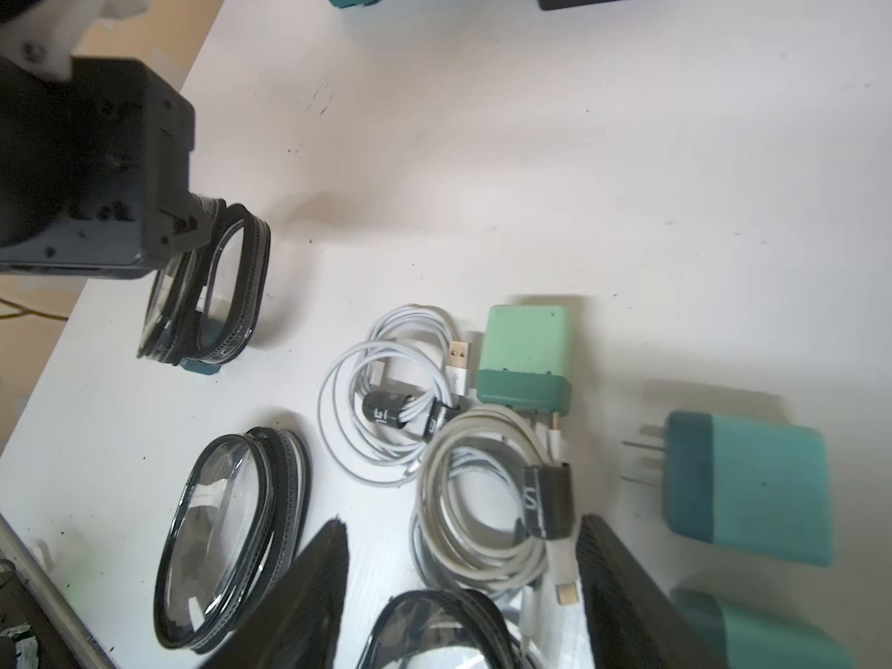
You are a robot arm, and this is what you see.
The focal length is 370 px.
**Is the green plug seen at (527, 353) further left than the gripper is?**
No.

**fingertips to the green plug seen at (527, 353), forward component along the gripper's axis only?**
0.086 metres.

